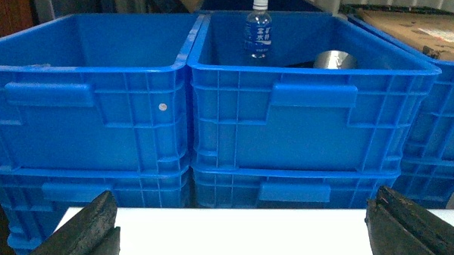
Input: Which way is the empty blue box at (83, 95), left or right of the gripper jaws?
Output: left
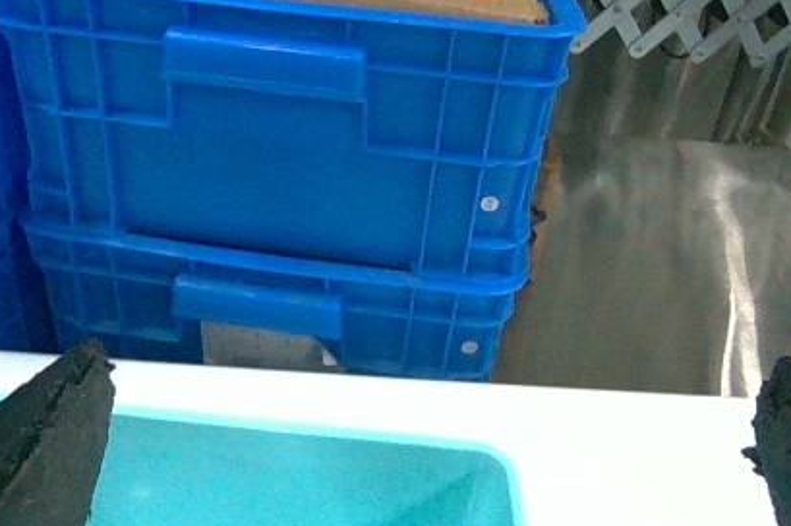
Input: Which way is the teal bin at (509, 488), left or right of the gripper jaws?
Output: right
